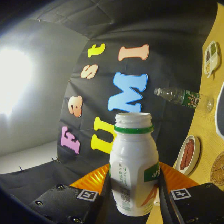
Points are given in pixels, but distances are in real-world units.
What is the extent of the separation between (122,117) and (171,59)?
812mm

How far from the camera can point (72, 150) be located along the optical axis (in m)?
1.12

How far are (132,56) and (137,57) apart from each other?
0.160 ft

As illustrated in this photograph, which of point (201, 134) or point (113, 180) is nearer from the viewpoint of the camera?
point (113, 180)

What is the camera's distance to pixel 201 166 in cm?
20.1

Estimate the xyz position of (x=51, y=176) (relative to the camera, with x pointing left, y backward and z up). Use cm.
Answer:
(72.2, -90.3, -76.4)

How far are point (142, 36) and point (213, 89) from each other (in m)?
0.79

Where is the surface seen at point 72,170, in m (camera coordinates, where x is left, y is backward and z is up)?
(0.489, -1.075, -0.731)

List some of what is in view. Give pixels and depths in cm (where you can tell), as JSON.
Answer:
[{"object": "divided white dish", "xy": [211, 57], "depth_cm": 29.8}, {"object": "small white bottle", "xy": [133, 162], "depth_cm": 8.6}, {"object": "clear plastic water bottle", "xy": [185, 97]}]

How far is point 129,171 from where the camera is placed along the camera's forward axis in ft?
0.28

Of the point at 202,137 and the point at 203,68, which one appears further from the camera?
the point at 203,68

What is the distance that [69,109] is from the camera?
3.956ft

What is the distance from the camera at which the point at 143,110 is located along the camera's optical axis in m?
0.74

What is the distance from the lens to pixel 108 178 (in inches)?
3.88

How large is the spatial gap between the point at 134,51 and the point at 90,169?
50.76 inches

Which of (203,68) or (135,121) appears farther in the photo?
(203,68)

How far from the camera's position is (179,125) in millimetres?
603

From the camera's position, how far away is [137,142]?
9.2 centimetres
